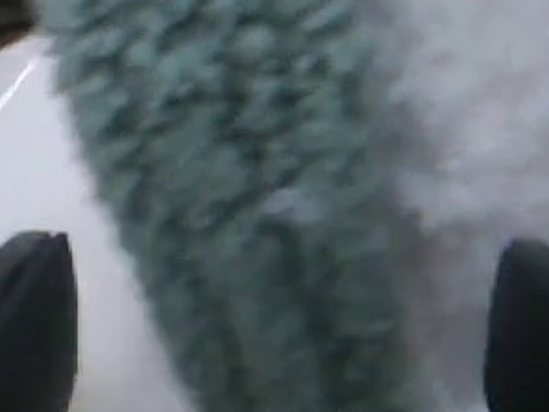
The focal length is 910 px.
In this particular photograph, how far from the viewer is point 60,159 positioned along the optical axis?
8.91 inches

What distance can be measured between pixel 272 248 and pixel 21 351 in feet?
0.098

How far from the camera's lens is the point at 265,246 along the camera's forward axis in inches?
4.27

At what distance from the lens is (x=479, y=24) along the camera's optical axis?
0.122 m

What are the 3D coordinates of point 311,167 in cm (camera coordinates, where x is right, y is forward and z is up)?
(0.4, 10.6, 0.5)

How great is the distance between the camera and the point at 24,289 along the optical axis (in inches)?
4.00

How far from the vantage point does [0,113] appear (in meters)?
0.236

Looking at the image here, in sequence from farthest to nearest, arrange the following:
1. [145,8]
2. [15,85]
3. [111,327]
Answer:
[15,85] → [111,327] → [145,8]

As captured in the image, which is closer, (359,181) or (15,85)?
(359,181)

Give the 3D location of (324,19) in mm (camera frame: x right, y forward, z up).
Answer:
(6, 102, 21)

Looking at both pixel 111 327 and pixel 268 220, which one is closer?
pixel 268 220

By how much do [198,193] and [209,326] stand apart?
18 millimetres

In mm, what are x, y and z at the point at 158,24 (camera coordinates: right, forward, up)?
(-13, 99, 20)

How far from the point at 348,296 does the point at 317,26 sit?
1.32 inches

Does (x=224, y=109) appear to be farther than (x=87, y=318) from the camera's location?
No

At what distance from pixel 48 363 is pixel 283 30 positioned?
0.049 meters

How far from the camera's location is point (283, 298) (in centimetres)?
11.1

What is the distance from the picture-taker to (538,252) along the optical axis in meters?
0.115

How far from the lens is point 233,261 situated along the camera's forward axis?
109 mm

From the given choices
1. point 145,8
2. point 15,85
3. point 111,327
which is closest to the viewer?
point 145,8

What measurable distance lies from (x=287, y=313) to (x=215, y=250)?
0.012 m

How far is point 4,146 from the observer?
232mm
